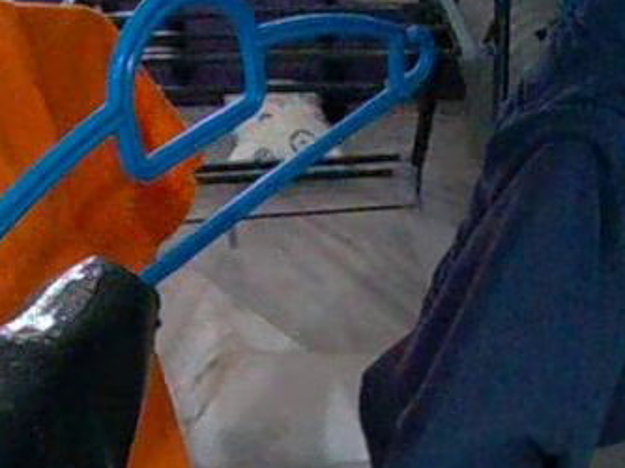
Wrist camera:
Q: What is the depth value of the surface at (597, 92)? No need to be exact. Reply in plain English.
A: About 276 mm from the camera.
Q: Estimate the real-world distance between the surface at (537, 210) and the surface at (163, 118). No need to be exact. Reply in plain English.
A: About 205 mm apart.
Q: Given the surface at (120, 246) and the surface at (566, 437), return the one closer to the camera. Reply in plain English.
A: The surface at (566, 437) is closer to the camera.
